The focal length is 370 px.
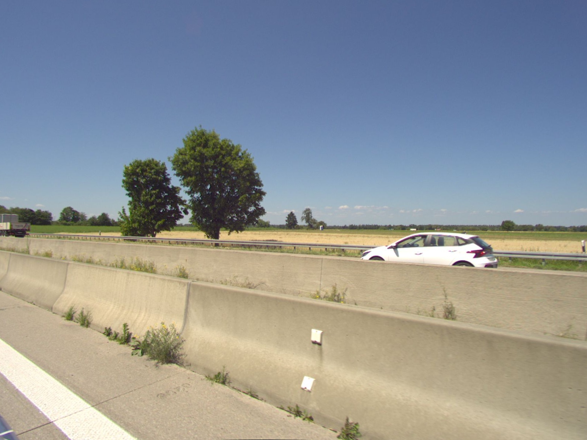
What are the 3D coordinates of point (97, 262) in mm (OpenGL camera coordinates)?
(-5501, -1158, -9865)

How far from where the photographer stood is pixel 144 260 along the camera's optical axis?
852cm

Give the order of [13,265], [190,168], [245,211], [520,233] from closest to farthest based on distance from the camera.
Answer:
[13,265], [520,233], [190,168], [245,211]

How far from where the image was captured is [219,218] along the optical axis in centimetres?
3597

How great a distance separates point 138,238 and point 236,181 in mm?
20148

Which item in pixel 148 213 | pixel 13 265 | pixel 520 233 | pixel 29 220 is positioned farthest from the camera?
pixel 29 220

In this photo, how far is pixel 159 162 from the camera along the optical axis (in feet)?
147

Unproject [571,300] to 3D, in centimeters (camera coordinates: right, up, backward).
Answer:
(273, -77, -384)

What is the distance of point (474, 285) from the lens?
4335 millimetres

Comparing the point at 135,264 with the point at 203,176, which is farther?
the point at 203,176

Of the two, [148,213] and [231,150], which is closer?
[231,150]

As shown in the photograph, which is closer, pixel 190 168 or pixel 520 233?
pixel 520 233

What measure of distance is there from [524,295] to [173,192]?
4511 centimetres

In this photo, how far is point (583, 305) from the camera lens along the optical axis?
147 inches

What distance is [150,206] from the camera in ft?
142

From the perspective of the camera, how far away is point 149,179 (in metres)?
46.5

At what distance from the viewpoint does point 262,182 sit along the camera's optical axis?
38.2 metres

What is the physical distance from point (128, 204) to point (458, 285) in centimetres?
4783

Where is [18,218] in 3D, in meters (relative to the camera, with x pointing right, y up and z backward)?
(-41.79, 0.26, -52.47)

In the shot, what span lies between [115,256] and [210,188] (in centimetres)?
2935

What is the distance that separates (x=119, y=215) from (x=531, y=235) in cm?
4816

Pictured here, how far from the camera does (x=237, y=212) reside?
42413mm

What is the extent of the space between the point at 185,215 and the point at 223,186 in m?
11.4
